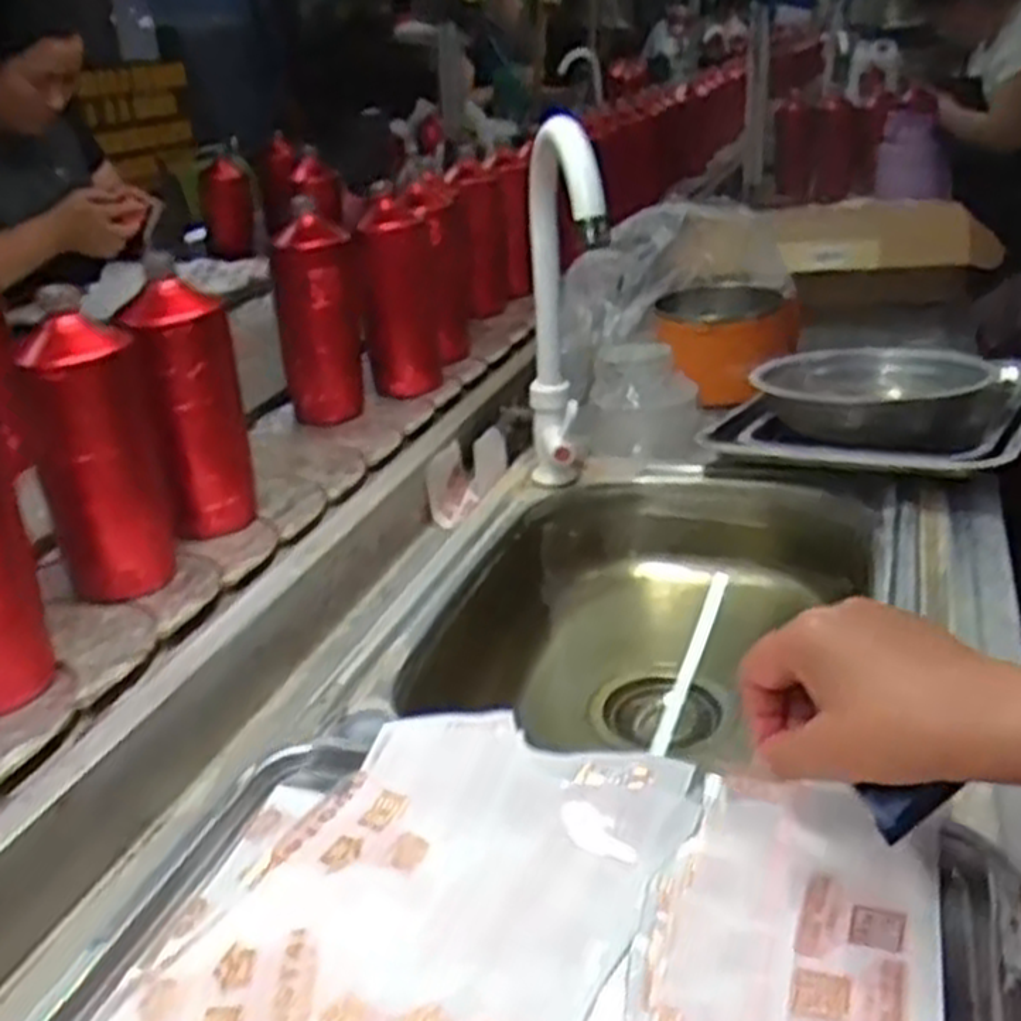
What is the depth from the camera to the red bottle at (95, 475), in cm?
74.6
